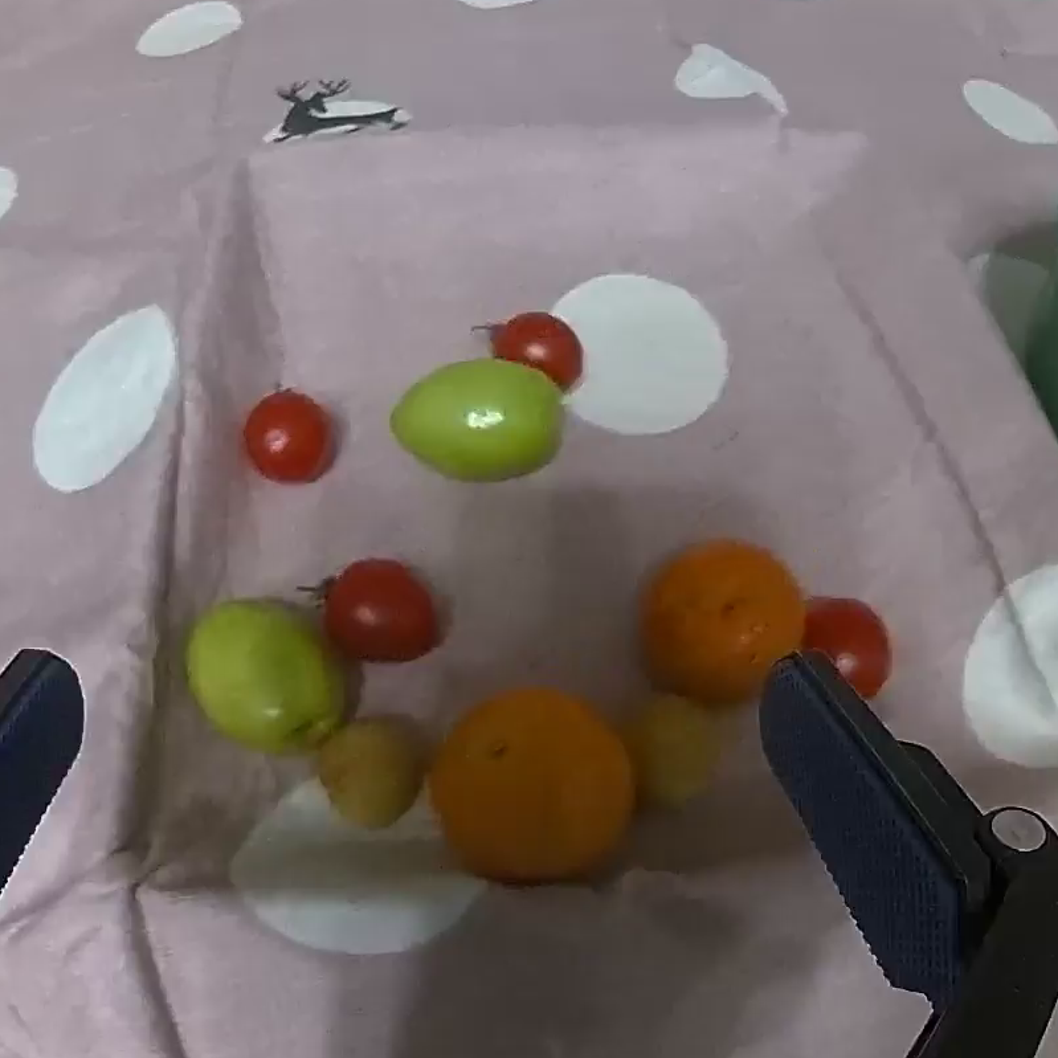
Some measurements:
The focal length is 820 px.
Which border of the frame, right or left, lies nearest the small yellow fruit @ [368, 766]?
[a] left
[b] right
[a] left
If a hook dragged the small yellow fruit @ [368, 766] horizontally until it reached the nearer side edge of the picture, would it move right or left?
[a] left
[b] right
[a] left
